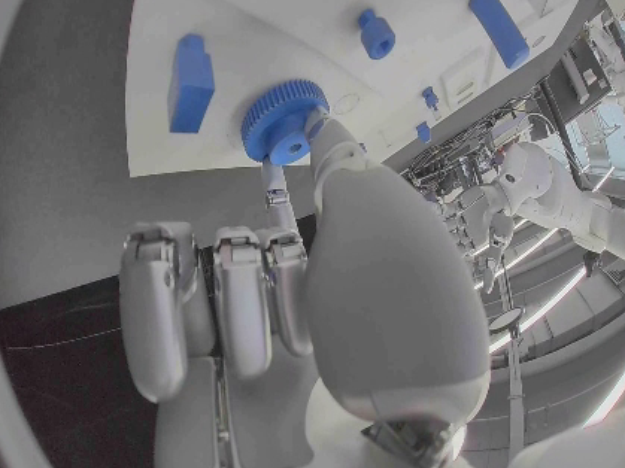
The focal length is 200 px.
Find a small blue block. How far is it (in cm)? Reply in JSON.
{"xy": [190, 82], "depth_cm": 5.1}
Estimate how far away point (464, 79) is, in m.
0.17
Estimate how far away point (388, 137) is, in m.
0.28
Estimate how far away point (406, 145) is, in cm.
38.0
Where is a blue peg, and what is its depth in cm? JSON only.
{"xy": [375, 35], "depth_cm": 6.6}
